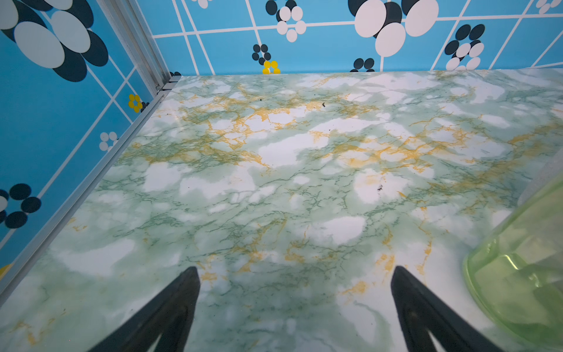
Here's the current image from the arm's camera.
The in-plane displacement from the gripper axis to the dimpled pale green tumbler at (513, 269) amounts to 14.2 cm right and 2.5 cm down.
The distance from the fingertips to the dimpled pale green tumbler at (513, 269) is 14.6 cm.
